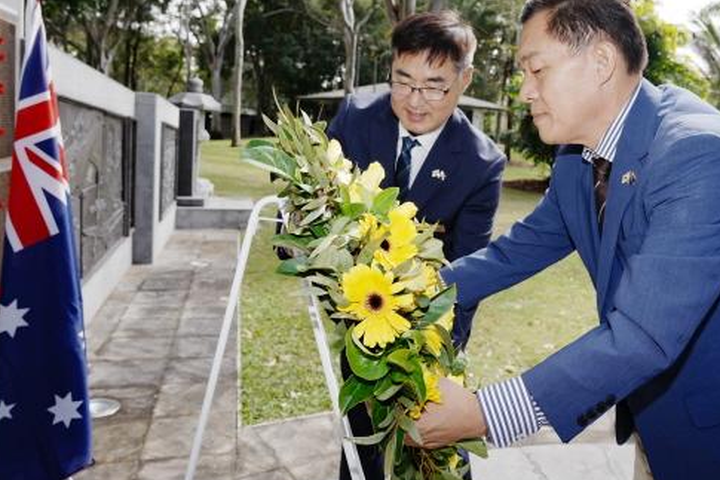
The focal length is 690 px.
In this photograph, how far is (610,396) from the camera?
148 cm

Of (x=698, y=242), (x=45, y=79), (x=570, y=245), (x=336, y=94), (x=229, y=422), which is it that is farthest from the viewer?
(x=336, y=94)

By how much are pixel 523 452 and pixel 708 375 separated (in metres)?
2.40

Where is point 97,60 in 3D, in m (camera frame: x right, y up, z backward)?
(-11.38, 7.81, -30.46)

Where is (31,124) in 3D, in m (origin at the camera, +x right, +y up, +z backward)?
(-1.37, 0.48, -2.95)

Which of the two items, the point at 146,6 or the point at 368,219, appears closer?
the point at 368,219

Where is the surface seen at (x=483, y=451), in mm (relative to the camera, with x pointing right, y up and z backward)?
(304, -519, -1714)

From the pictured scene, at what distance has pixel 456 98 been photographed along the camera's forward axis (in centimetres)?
288

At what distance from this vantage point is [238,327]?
653 cm

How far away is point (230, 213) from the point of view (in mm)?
12533

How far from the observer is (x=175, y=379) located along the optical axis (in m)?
5.10

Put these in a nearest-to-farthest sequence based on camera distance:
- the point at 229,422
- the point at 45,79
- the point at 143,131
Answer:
1. the point at 45,79
2. the point at 229,422
3. the point at 143,131

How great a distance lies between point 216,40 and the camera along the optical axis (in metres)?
41.4

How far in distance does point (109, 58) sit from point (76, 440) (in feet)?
104

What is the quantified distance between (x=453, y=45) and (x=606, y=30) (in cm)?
113

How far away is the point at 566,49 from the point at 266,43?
4194 centimetres

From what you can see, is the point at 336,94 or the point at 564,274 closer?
the point at 564,274

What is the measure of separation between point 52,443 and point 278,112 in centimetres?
183

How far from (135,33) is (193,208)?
31.1 m

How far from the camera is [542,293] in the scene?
848 centimetres

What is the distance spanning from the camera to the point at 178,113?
12.8 meters

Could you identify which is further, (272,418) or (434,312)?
(272,418)

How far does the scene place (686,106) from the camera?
1686 millimetres
